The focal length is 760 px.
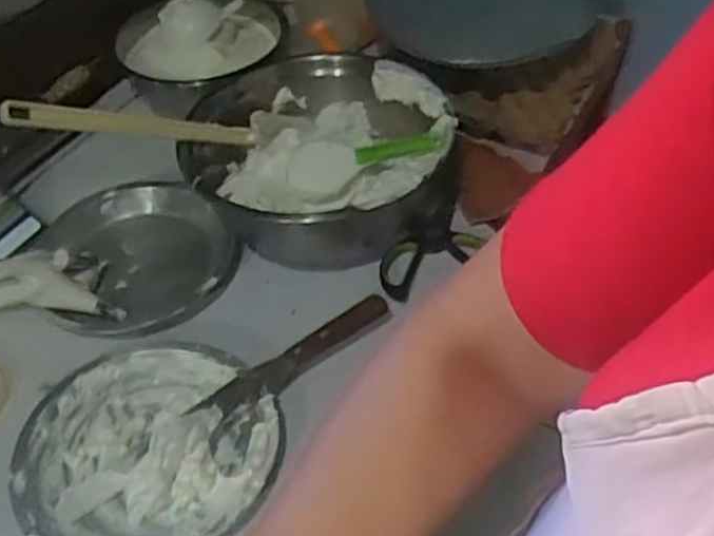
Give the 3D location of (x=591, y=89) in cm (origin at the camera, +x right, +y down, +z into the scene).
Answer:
(32.9, -25.3, 108.0)

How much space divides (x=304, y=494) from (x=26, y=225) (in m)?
0.70

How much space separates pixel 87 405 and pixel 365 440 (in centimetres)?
49.1

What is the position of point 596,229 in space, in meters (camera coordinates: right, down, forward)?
(0.099, -0.016, 0.319)

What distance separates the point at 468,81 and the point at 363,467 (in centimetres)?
73.6

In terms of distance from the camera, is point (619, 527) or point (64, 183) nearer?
point (619, 527)

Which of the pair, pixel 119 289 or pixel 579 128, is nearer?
pixel 119 289

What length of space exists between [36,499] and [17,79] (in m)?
0.80

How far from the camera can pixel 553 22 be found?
4.530 feet

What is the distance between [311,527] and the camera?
0.38 metres

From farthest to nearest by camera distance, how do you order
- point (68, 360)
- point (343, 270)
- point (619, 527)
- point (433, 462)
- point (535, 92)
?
point (535, 92), point (343, 270), point (68, 360), point (433, 462), point (619, 527)

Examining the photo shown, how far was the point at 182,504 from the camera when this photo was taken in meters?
0.70

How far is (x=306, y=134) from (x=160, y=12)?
14.84 inches

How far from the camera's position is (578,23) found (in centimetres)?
141.3

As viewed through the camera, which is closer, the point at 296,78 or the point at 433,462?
the point at 433,462

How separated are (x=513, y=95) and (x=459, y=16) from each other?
298mm

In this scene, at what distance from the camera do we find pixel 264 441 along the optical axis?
72.2 centimetres

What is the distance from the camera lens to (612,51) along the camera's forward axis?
1.06m

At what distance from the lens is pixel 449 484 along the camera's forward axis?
0.38 meters

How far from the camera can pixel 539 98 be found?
106.0cm

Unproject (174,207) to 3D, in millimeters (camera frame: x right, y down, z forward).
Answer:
(-233, -78, 964)

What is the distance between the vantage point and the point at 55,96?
1134 millimetres

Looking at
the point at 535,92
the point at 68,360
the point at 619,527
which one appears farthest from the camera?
the point at 535,92
